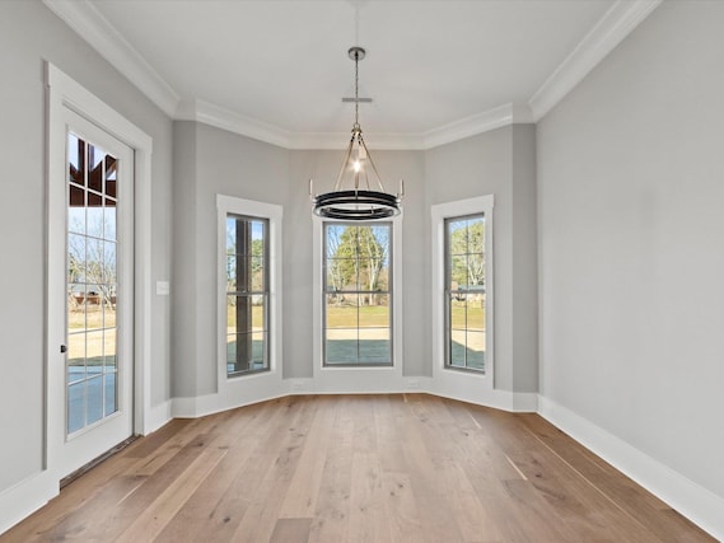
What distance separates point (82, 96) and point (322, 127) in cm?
265

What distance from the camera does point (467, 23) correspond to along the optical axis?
3311 millimetres

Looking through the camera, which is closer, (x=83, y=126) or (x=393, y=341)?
(x=83, y=126)

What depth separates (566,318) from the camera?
161 inches

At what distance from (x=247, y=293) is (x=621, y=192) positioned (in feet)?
12.3

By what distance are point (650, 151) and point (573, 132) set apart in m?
1.15

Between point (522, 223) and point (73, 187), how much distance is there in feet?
12.9

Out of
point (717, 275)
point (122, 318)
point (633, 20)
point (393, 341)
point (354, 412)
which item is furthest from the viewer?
point (393, 341)

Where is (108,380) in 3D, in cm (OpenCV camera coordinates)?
(-199, 86, 376)

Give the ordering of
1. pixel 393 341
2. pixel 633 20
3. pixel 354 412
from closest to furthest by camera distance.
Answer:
1. pixel 633 20
2. pixel 354 412
3. pixel 393 341

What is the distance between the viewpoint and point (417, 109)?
4865mm

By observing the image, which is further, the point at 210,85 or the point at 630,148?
the point at 210,85

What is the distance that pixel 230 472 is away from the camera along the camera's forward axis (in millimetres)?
3225

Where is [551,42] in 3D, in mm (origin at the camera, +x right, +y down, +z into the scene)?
(1438, -1735, 3559)

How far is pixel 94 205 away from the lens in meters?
3.58

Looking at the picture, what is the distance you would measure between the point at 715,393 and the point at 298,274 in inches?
163

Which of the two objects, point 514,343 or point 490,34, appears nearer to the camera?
point 490,34

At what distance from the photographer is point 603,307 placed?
3461mm

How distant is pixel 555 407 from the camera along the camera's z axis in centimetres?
430

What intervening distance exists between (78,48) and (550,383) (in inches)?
182

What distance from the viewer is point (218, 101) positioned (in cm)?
467

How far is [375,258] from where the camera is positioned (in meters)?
5.74

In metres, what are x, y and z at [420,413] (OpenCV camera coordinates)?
(0.58, 1.41, 4.66)
